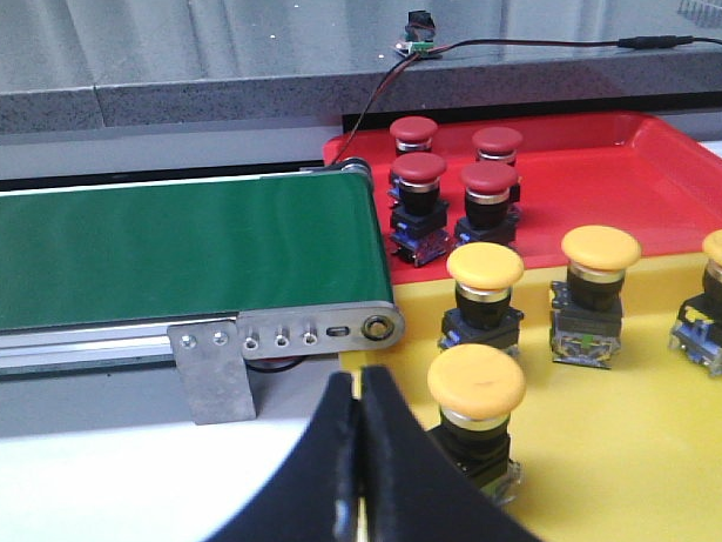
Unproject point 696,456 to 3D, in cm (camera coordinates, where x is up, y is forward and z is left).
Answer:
(-8.9, 28.4, -16.1)

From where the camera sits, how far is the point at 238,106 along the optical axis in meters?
0.53

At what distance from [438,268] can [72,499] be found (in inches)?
10.46

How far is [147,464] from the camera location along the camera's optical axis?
29.5 cm

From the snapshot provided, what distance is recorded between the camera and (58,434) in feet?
1.02

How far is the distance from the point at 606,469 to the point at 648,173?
13.71 inches

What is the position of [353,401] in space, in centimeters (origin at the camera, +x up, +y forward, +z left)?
(-2.2, 9.9, 0.1)

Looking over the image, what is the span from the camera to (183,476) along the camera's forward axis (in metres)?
0.29

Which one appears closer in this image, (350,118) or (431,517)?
(431,517)

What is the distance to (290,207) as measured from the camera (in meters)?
0.37

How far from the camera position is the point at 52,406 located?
0.33 meters

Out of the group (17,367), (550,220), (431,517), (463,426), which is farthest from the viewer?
(550,220)

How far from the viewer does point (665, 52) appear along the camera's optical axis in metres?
0.53

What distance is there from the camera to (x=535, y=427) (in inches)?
11.89

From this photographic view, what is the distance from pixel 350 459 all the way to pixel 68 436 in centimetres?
28.3

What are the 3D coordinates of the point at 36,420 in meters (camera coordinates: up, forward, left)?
(-0.081, 0.318, 0.176)

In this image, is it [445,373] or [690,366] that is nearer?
[445,373]

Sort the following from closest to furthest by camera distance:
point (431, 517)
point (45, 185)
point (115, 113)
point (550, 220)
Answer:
point (431, 517), point (550, 220), point (115, 113), point (45, 185)

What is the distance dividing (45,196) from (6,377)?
0.12m

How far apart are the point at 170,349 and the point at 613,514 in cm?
21.8

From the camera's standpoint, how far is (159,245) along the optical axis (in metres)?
0.34

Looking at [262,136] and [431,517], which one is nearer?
[431,517]

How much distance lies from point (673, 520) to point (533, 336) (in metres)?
0.12
